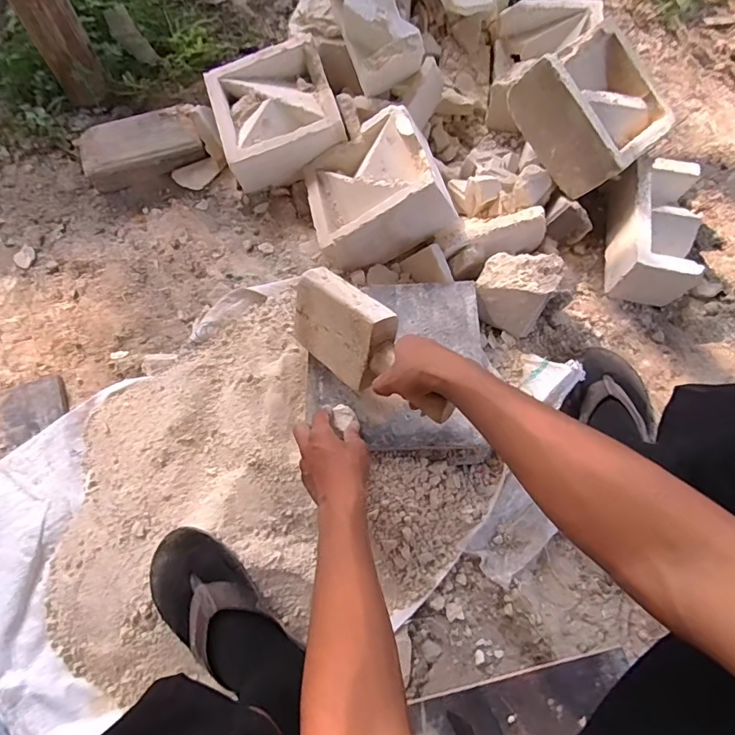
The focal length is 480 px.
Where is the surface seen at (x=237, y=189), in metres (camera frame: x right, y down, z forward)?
(-0.229, -0.315, 0.851)

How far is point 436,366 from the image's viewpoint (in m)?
0.466

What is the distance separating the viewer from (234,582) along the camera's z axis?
557mm

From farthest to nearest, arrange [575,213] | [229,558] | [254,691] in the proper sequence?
[575,213] > [229,558] > [254,691]

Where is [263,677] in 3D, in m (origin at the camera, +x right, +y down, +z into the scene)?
(-0.113, 0.336, 0.523)

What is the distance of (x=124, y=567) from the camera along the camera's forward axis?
24.39 inches

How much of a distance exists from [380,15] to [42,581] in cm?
94.0

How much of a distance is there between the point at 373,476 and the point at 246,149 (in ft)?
1.856

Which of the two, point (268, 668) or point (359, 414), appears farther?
point (359, 414)

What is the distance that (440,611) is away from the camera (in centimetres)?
62.4

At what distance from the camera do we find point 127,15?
903 millimetres

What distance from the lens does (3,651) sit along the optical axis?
60.2cm

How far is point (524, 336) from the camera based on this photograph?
2.394 ft

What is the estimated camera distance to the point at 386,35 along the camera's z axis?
749 millimetres

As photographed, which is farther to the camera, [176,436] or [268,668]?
[176,436]

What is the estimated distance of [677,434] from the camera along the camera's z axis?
18.60 inches

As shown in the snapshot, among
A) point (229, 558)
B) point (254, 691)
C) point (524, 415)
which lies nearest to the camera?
point (524, 415)

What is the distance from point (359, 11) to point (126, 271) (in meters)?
0.562

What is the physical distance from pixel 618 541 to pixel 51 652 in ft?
2.231

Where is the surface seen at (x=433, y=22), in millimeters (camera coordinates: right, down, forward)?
(132, -689, 964)

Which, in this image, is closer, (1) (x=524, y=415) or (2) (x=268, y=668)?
(1) (x=524, y=415)

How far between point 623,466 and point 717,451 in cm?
16.9

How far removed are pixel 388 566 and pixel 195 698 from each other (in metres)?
0.279
